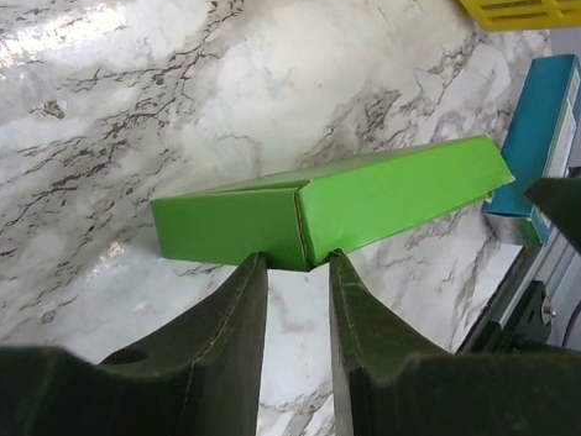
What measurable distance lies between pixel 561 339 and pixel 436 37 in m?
0.41

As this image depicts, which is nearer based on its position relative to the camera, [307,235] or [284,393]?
[307,235]

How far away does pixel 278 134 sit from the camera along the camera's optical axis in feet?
0.77

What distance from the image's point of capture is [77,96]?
0.559ft

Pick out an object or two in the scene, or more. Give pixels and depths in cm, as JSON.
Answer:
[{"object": "box", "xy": [339, 210], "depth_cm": 14.5}]

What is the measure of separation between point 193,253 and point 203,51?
87 mm

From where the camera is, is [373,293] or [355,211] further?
[373,293]

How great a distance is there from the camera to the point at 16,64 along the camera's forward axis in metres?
0.16

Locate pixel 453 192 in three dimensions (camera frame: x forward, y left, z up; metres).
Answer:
(0.188, -0.064, 0.010)

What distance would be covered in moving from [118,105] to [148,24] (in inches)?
1.38

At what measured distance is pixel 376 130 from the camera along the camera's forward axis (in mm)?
288

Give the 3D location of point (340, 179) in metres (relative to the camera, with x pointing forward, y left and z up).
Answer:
(0.147, -0.015, 0.012)

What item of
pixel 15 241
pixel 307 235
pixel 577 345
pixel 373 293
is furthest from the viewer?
pixel 577 345

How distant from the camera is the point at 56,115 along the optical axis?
0.17 m

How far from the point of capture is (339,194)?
145 millimetres

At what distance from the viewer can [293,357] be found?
9.91 inches

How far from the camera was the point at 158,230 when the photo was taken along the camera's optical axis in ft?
0.63

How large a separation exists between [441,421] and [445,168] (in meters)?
0.17
